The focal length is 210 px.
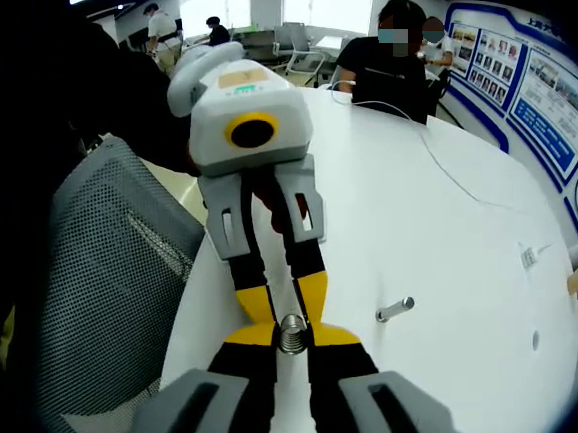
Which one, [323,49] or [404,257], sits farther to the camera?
[323,49]

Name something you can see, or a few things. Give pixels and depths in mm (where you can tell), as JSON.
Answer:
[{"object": "mesh chair", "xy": [111, 258]}, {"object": "spring", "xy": [290, 333], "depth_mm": 107}]

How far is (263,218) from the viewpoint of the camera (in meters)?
0.266

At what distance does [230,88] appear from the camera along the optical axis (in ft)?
0.286

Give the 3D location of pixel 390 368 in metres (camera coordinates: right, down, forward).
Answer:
(0.103, 0.154, 0.155)

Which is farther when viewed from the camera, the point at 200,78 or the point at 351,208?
the point at 351,208

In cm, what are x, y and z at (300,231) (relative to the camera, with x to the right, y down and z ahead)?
(0.7, 1.0, 13.7)

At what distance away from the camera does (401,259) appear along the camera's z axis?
0.231 m

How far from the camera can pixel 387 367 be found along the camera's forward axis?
6.16 inches

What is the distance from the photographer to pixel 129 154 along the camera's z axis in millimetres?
163

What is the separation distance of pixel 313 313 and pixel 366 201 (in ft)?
0.665

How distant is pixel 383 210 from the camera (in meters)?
0.277

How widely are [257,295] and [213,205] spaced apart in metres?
0.066

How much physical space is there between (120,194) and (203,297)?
0.458ft

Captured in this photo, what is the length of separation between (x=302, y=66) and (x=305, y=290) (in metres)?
2.184

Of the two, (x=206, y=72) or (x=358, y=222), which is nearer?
(x=206, y=72)

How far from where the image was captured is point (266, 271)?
0.223 m

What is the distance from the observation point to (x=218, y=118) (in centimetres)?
8.8
